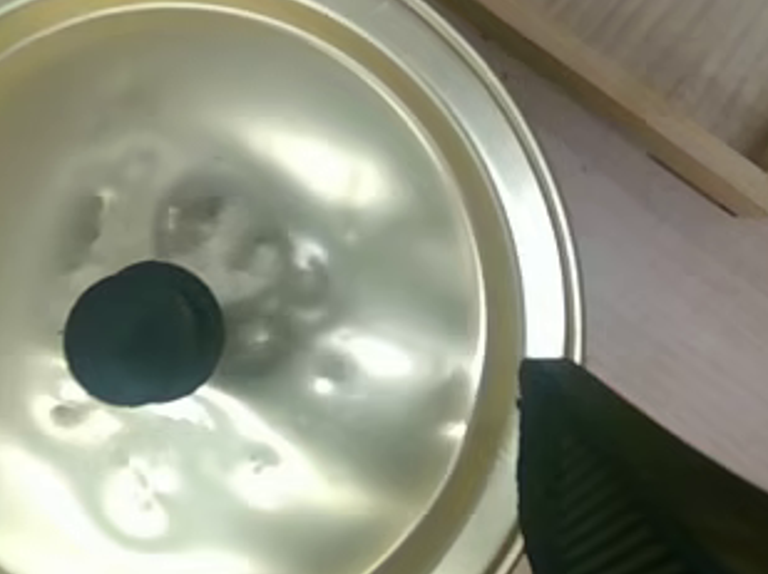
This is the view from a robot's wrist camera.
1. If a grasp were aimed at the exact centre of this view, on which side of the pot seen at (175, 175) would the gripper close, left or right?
right
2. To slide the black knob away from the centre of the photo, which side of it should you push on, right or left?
right
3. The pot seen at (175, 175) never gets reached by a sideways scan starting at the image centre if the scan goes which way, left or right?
right
